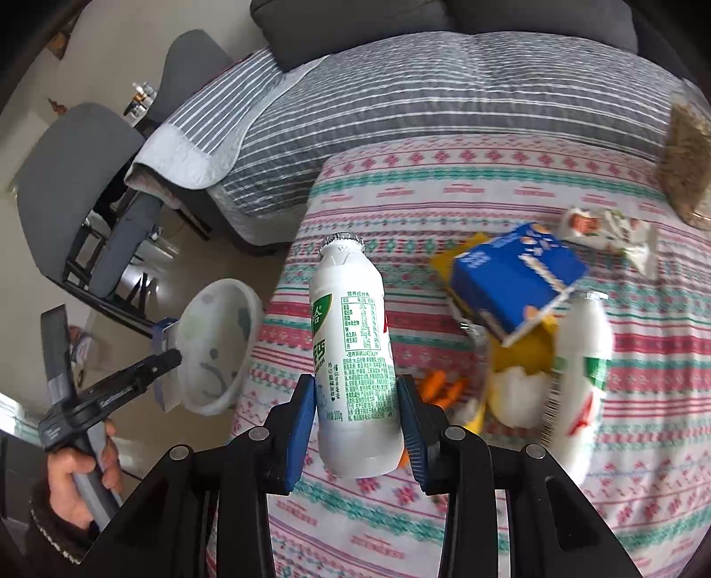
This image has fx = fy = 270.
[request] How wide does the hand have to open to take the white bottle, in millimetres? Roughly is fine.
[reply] 34
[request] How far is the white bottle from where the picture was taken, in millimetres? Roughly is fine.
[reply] 109
